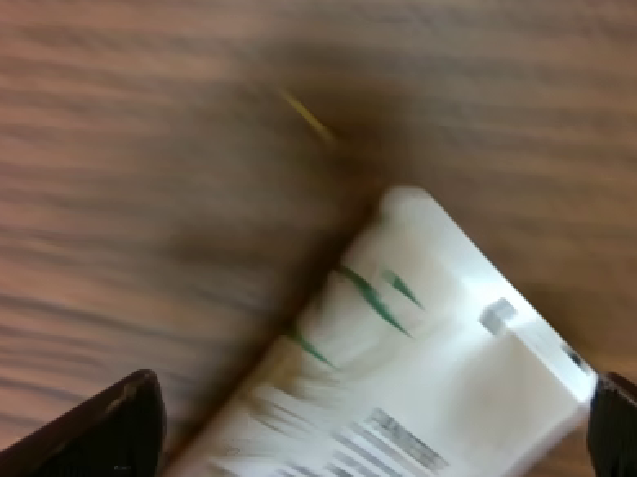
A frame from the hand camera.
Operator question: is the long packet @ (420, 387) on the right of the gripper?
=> yes
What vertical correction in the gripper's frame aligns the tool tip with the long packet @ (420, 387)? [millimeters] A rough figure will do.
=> 25 mm down
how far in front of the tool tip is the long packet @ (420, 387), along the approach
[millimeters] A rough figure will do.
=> roughly 31 mm
